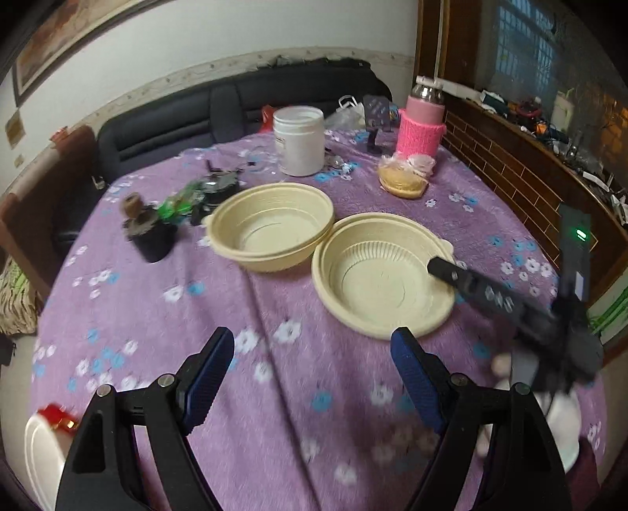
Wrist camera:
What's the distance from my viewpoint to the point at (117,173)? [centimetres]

98.6 centimetres from the camera.

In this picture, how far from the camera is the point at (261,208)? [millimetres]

The point at (261,208) sits about 316 millimetres away.

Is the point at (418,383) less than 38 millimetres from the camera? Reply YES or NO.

NO

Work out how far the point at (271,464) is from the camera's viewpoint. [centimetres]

Around 14.7 centimetres.

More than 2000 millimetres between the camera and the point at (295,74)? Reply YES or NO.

NO

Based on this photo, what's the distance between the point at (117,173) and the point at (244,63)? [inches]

Looks like 39.0 inches.

